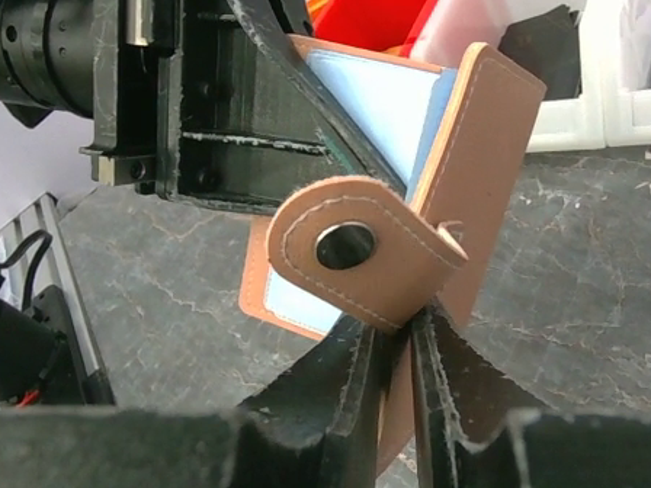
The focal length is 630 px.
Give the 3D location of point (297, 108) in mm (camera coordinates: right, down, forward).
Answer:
(-9, -44, 206)

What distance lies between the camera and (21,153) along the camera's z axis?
2.467 feet

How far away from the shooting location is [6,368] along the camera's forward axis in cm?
48.7

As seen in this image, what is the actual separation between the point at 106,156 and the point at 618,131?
10.15 inches

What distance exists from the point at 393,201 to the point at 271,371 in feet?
1.04

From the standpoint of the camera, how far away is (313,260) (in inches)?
4.02

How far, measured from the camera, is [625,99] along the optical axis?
1.033 feet

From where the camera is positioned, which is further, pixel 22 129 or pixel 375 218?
pixel 22 129

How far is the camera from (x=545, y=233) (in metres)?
0.35

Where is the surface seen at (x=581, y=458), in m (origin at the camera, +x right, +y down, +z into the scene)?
(0.013, 0.011, 0.032)

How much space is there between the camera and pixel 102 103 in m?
0.21

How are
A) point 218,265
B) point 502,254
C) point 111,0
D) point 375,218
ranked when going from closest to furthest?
point 375,218 < point 111,0 < point 502,254 < point 218,265

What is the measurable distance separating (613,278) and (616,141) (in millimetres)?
77

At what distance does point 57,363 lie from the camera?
0.51 m

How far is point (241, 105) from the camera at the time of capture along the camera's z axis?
21.6 cm

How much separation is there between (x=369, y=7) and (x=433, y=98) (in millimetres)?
372

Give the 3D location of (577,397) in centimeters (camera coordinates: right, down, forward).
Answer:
(11.7, 7.1, 28.1)

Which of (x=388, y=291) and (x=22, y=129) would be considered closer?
(x=388, y=291)

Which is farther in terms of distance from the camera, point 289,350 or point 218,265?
point 218,265

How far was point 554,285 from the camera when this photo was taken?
325 mm

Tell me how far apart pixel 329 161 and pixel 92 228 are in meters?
0.51

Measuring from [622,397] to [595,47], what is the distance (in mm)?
181

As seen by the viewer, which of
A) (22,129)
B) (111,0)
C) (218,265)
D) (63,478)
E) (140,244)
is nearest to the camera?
(63,478)
